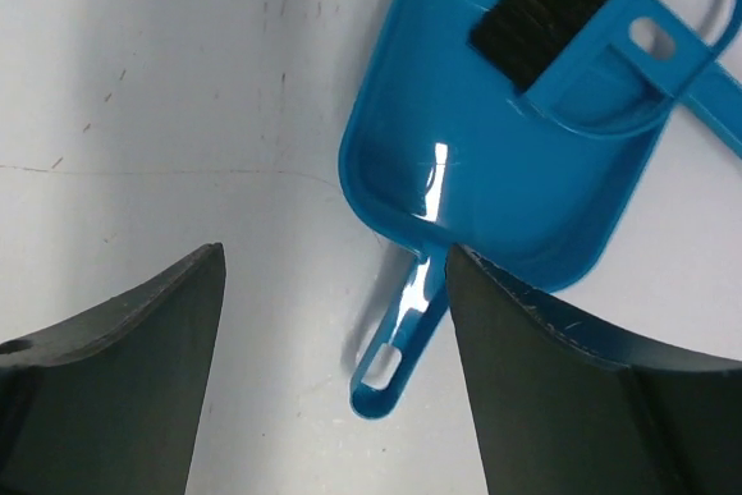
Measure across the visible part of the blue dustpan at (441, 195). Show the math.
Real span ≈ 11.2 cm
Edges: (342, 147), (590, 268)
Apparent span = √((590 − 342)² + (268 − 147)²) = 276 px
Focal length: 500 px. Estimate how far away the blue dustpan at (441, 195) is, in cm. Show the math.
Depth = focal length × real span ÷ apparent span = 500 × 11.2 ÷ 276 = 20.3 cm
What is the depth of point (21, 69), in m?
0.197
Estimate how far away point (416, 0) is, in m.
0.199
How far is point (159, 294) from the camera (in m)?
0.103
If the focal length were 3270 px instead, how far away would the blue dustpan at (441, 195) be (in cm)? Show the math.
Depth = focal length × real span ÷ apparent span = 3270 × 11.2 ÷ 276 = 132.7 cm
